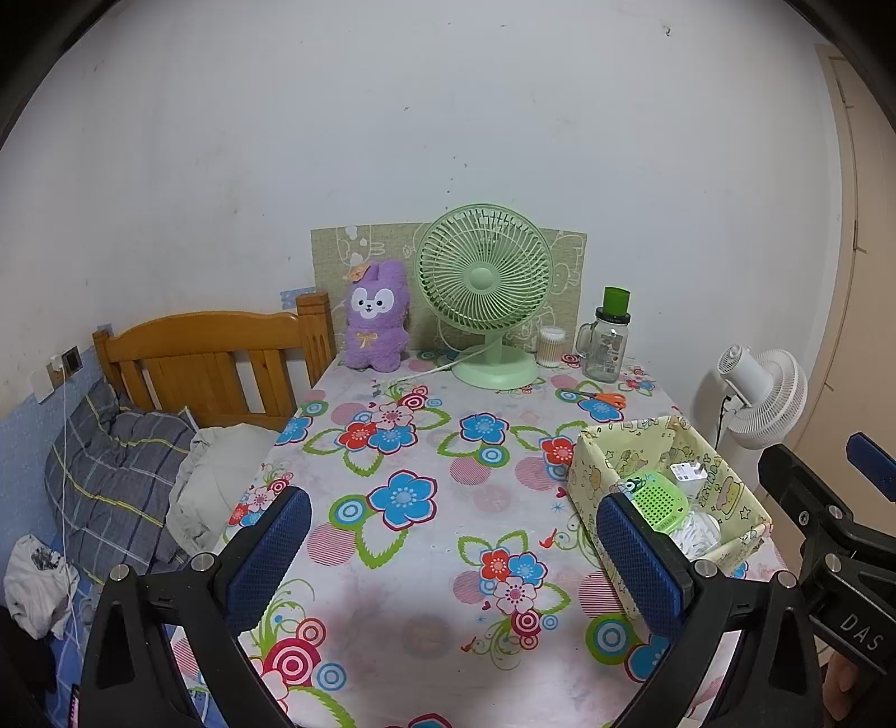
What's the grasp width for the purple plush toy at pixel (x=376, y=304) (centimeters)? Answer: ~11.7 centimeters.
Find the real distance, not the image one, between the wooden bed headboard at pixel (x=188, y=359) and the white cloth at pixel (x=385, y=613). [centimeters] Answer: ~85.9 centimeters.
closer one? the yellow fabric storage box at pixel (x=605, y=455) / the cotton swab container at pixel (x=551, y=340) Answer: The yellow fabric storage box.
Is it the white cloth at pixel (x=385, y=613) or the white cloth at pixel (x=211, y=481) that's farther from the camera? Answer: The white cloth at pixel (x=211, y=481).
